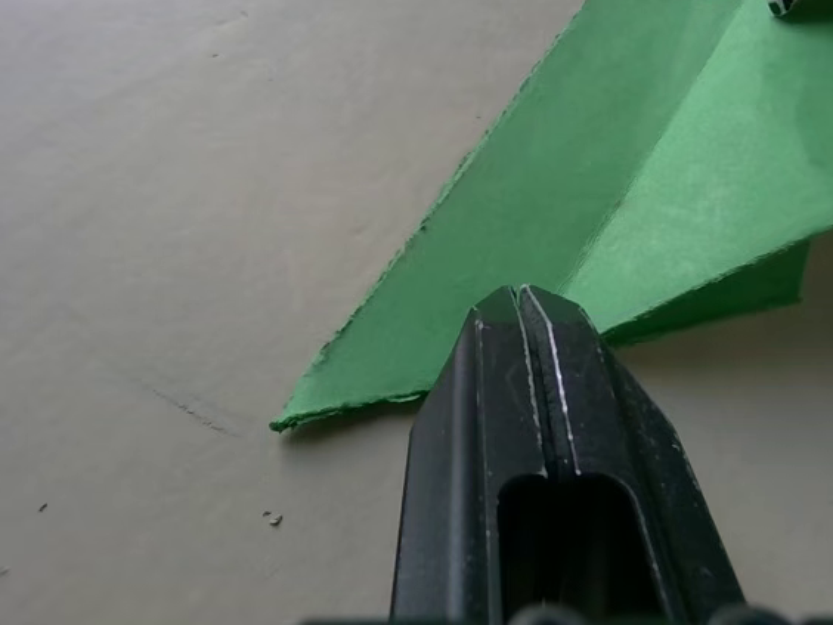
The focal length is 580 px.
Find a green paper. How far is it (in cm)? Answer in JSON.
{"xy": [655, 180], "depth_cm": 12.3}
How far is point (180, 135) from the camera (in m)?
0.124
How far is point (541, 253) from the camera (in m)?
0.114
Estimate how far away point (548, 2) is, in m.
0.155
